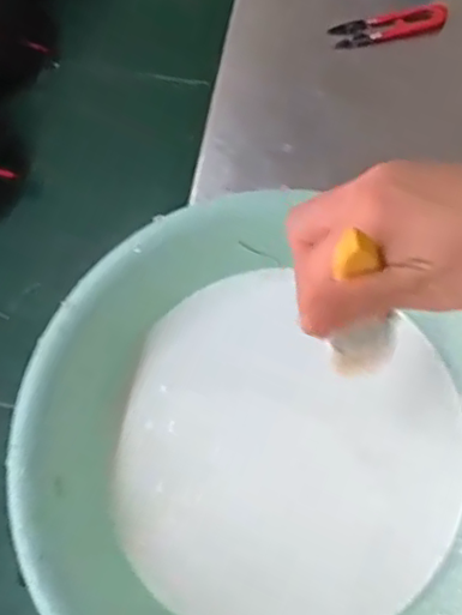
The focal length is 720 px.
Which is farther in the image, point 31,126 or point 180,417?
point 31,126

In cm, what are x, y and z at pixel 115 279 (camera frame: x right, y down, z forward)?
(-7.3, -1.9, 46.4)

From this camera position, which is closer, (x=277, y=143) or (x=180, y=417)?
(x=180, y=417)

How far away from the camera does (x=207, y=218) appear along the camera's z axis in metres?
0.466

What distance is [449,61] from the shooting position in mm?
586

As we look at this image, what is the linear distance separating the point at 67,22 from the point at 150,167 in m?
0.156

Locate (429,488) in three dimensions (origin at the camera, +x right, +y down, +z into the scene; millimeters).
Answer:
(140, 125, 512)

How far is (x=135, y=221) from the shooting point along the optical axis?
2.068 ft

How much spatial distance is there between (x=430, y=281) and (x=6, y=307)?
41.5 cm

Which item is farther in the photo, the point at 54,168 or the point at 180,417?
the point at 54,168

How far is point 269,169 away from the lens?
0.594 m

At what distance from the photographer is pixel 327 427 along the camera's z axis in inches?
20.39

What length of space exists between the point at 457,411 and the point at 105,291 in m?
0.253

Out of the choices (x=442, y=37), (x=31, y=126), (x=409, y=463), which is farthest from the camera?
(x=31, y=126)

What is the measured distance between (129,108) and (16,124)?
101 mm

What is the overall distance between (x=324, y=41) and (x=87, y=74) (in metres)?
0.219

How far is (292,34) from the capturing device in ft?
1.972

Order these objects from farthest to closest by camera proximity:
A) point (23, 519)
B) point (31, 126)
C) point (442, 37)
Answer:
1. point (31, 126)
2. point (442, 37)
3. point (23, 519)

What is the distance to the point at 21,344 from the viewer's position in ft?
1.995

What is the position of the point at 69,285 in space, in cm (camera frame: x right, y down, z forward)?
(-13.7, -2.0, 62.0)

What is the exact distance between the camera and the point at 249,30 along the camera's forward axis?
59.9 cm

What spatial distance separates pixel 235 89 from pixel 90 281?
0.234 metres

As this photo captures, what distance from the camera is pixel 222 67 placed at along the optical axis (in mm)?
596
